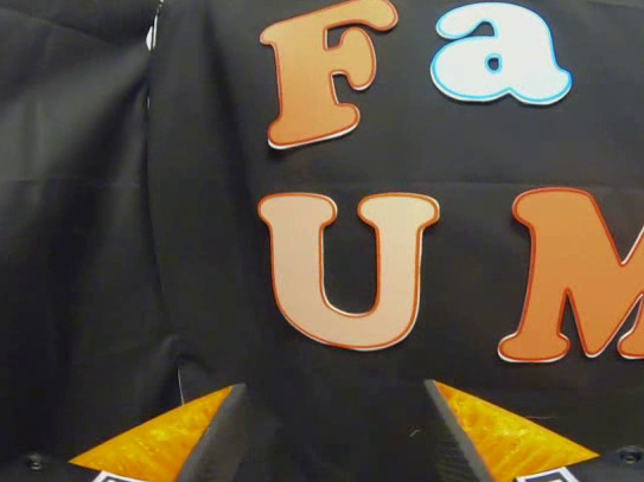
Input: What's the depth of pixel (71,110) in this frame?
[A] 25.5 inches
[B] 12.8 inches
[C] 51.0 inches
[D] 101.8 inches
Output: [A] 25.5 inches
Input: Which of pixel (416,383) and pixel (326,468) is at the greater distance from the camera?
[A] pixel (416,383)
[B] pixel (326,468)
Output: [B] pixel (326,468)
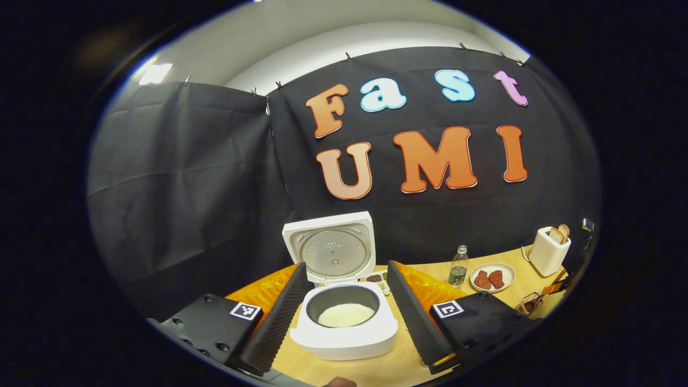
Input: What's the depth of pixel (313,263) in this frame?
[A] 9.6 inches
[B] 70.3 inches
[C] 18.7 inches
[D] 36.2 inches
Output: [C] 18.7 inches
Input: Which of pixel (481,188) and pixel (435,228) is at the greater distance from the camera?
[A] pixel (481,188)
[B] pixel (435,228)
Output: [B] pixel (435,228)
